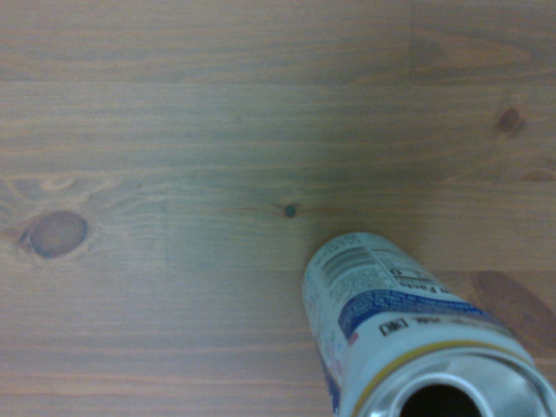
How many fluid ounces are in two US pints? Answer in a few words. 32 US fluid ounces
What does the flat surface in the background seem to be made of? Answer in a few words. Wood with visible knots
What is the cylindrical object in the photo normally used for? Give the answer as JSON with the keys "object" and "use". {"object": "can", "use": "holding a drink"}
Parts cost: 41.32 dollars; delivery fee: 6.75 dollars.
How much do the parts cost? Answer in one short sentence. The parts cost 41.32 dollars.
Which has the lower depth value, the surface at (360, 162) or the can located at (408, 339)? The can located at (408, 339)
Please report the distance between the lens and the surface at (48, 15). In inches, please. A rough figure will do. 10in
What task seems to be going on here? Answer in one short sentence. The camera seems to be held over a can, perhaps to pick it up or move it.
